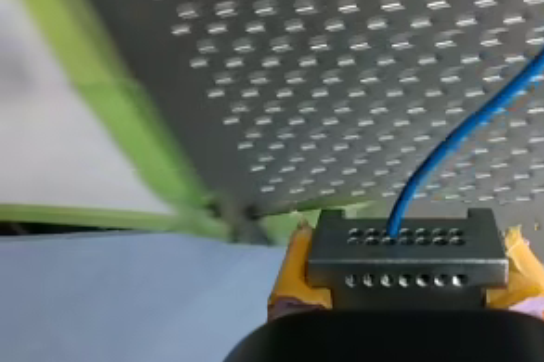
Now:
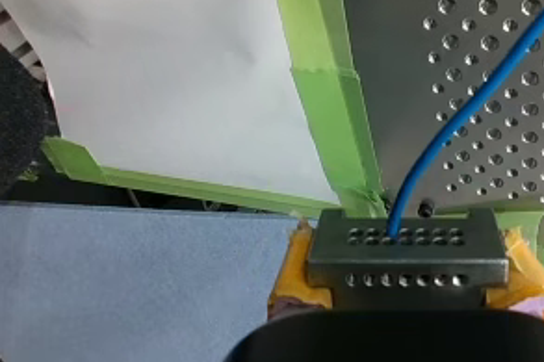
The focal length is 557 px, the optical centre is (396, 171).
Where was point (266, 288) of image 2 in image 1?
[128, 304]
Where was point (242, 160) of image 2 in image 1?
[65, 180]
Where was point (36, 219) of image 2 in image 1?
out of view
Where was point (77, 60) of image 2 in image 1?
out of view
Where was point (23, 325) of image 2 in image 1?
out of view
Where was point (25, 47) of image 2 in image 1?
out of view
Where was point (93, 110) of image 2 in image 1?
out of view
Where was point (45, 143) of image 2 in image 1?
out of view
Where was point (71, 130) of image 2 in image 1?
out of view
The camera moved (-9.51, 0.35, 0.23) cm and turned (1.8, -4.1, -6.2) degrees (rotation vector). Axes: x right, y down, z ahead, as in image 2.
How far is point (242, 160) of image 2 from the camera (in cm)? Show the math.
Same point in image 1: (65, 180)
Lens distortion: small
With the camera's turn undone = (65, 180) rotated by (-1.8, 4.1, 6.2) degrees = (117, 164)
Disparity in x = 117 - 242 = -125 px
Pixels from centre = 117 - 396 = -279 px
Depth = (focal length * move right - pixels from centre * move ahead) / disparity = (557 * (-9.51) - (-279) * 0.23) / (-125) = (-5297.07 - (-64.17)) / (-125) = -5232.9 / (-125) = 41.9 cm
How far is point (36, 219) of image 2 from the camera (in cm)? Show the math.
Same point in image 1: out of view, so can't triangulate
Depth by eye ~ 51.5 cm
